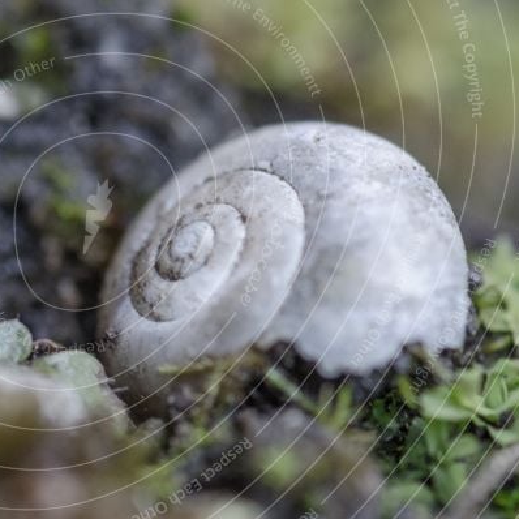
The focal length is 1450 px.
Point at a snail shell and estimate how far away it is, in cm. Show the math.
Position in the image: (288, 260)
Edges: (103, 294), (458, 228)
Apparent span = sqrt((458 - 103)^2 + (294 - 228)^2) = 361 px
Physical span: about 1.9 cm
Distance = focal length * physical span / apparent span = 1450 * 1.9 / 361 = 7.6 cm
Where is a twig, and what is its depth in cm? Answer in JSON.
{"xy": [506, 470], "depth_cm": 7.8}
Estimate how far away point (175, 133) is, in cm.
9.8
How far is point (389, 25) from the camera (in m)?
0.101
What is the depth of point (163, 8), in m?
0.101
